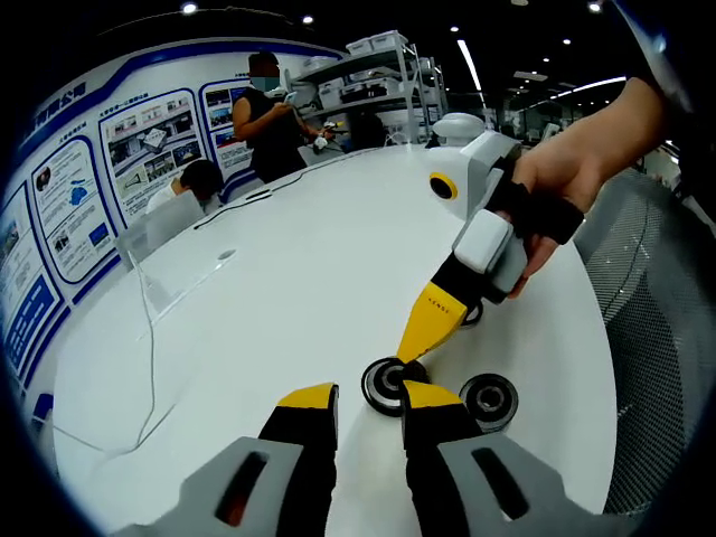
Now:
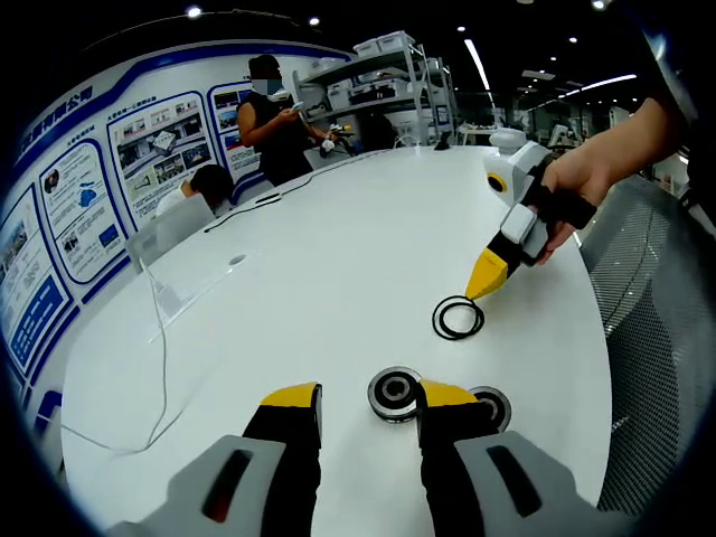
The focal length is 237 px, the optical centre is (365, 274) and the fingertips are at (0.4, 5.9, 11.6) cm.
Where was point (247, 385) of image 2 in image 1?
[238, 382]
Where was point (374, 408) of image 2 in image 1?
[372, 400]
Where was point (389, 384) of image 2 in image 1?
[390, 373]
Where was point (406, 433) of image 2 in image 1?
[396, 429]
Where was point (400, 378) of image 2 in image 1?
[400, 368]
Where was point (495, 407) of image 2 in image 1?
[501, 395]
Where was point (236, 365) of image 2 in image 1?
[226, 361]
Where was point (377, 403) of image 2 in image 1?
[377, 393]
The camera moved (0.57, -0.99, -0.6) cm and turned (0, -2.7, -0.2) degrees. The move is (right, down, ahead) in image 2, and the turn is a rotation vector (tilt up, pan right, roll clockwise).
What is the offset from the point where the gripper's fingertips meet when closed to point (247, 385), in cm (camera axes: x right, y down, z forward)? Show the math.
In image 1: (238, 382)
Lens distortion: too large to triangulate
Estimated depth ≈ 19.6 cm
Right of the camera ≈ -11.7 cm
Down from the camera ≈ 11.1 cm
From the fingertips = (right, down, depth) - fingertips = (-11.7, 11.1, 19.6) - (0.4, 5.9, 11.6) = (-12.1, 5.2, 8.0) cm
Is that point where the fingertips would close? no
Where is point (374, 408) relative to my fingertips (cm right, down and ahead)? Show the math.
In image 1: (372, 400)
Lens distortion: too large to triangulate
Estimated depth ≈ 14.8 cm
Right of the camera ≈ 0.6 cm
Down from the camera ≈ 9.5 cm
From the fingertips = (right, down, depth) - fingertips = (0.6, 9.5, 14.8) - (0.4, 5.9, 11.6) = (0.2, 3.6, 3.2) cm
Is that point where the fingertips would close? no
